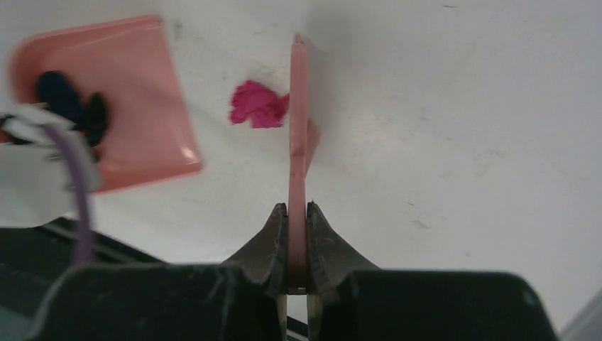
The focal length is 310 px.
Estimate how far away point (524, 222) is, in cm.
29.5
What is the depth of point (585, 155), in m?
0.273
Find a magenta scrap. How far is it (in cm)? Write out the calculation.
Position in the image: (257, 105)
Endpoints: (254, 128), (263, 84)
Span in the image = sqrt((263 - 254)^2 + (128 - 84)^2) = 45 px
Physical span ≈ 3.9 cm
Distance from the camera = focal length * physical span / span in the image = 310 * 3.9 / 45 = 26.9 cm
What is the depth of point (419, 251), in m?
0.312
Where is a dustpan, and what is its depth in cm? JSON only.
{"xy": [110, 98], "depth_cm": 29.1}
